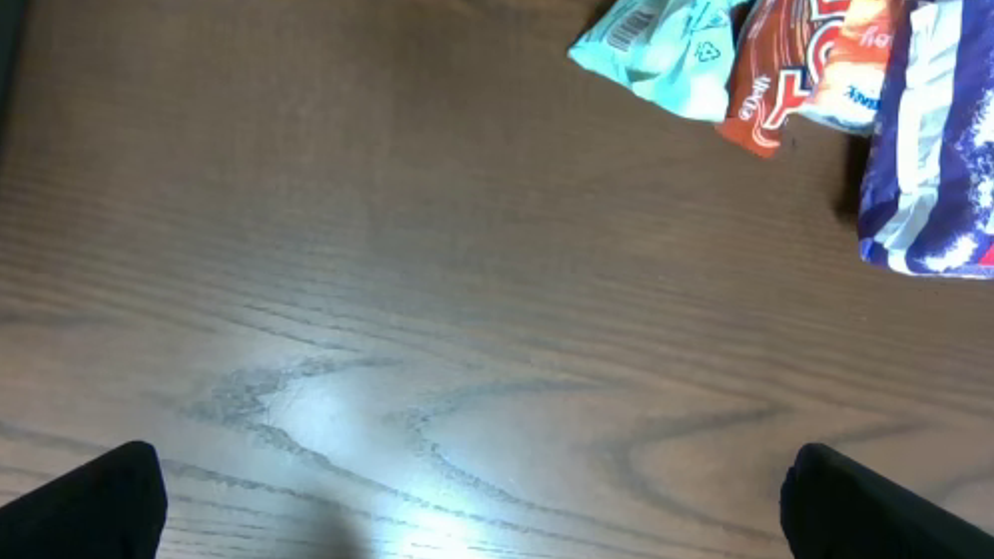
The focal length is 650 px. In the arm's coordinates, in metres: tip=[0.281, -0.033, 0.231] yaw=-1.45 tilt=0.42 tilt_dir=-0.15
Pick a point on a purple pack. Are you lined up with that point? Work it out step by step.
Purple pack: pixel (993, 102)
Where the gripper would land: (413, 289)
Error right in the picture ≈ 0.268 m
Error up in the picture ≈ 0.095 m
Picture right, in the arm's axes = (cos(yaw), sin(yaw)) = (cos(-1.45), sin(-1.45)) = (0.121, -0.993)
Picture up, in the arm's axes = (-sin(yaw), cos(yaw)) = (0.993, 0.121)
Move = error right * picture right + error up * picture up = 0.268 * (0.121, -0.993) + 0.095 * (0.993, 0.121) = (0.127, -0.255) m
Target = tip + move = (0.281, -0.033) + (0.127, -0.255) = (0.408, -0.288) m
Distance to move = sqrt(0.127^2 + (-0.255)^2) = 0.285 m
Lined up (within 0.02 m)? 0.285 >= 0.02, so no
